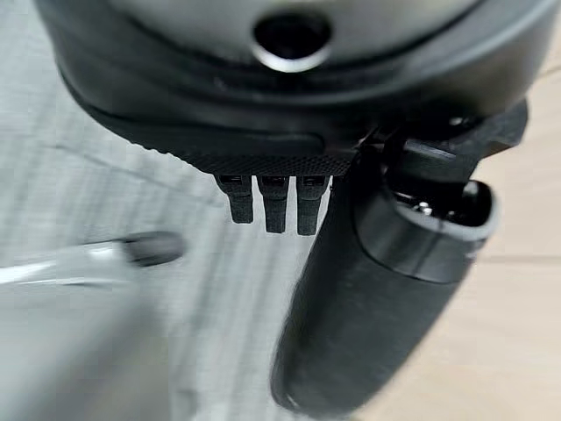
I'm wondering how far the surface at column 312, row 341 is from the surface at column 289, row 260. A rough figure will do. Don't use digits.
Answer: fifty-nine centimetres
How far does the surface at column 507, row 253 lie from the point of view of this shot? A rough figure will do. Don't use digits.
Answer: forty-seven centimetres
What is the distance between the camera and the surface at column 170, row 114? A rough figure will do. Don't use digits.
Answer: six centimetres
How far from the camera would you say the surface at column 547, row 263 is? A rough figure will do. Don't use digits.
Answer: forty-two centimetres
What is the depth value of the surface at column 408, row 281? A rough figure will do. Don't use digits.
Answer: six centimetres
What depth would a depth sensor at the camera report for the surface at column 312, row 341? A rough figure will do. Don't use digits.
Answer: eight centimetres
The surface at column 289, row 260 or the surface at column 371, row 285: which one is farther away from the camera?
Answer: the surface at column 289, row 260
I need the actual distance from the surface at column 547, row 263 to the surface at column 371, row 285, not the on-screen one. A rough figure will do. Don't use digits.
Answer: fifty-three centimetres
